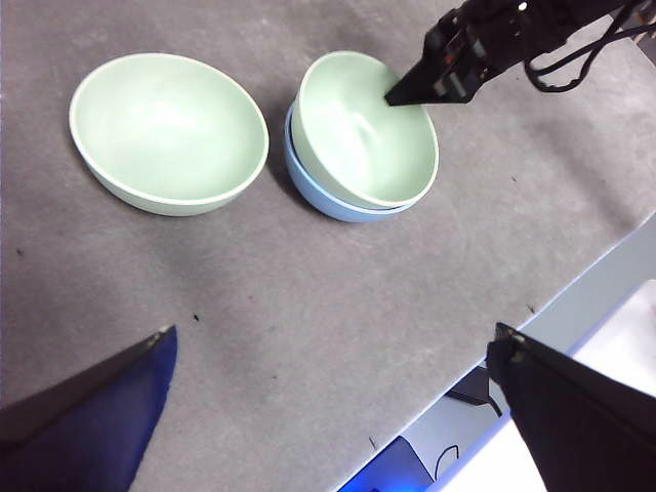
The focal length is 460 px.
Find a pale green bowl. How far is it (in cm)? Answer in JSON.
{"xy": [364, 127], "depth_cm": 45.1}
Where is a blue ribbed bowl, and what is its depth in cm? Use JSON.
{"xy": [309, 177], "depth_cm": 36.7}
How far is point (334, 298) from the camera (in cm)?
39.1
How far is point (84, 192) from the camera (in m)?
0.353
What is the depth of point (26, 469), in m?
0.052
